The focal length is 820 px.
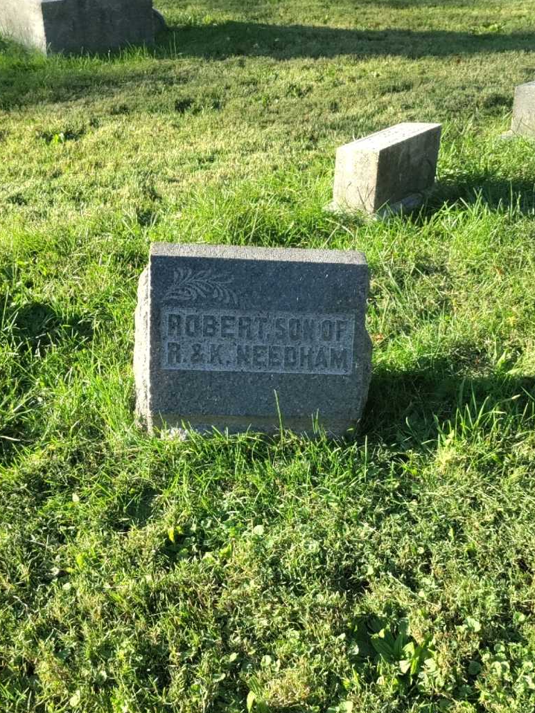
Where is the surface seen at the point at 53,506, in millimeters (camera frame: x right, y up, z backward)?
(-795, -556, -3040)

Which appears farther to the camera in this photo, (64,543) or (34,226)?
(34,226)

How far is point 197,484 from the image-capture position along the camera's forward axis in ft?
10.2

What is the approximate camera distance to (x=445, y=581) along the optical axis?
9.00 feet

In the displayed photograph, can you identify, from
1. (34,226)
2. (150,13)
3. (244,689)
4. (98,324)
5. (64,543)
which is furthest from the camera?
(150,13)

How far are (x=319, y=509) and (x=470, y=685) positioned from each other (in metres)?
0.80

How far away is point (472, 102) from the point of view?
24.1 feet

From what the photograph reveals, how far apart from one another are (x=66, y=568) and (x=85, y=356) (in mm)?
1216

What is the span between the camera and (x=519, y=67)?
8.45 m

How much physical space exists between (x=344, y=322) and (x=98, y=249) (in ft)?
6.54

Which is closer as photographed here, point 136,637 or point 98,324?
point 136,637

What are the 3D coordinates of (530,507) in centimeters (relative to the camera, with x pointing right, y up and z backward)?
(96, -55, -297)

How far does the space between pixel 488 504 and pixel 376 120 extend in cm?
462

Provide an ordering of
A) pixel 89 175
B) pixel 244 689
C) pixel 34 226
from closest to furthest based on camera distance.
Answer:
pixel 244 689
pixel 34 226
pixel 89 175

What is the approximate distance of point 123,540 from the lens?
2.90 metres

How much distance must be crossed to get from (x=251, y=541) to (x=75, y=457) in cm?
86

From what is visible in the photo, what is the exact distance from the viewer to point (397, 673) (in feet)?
8.05

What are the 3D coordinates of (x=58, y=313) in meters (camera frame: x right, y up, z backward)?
(-1.03, 0.21, -4.07)

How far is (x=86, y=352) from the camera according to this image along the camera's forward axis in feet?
12.3

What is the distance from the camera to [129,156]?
20.2 ft

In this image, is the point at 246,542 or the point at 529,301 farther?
the point at 529,301

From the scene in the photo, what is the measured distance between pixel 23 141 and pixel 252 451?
416 centimetres

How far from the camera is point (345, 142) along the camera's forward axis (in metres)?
6.33
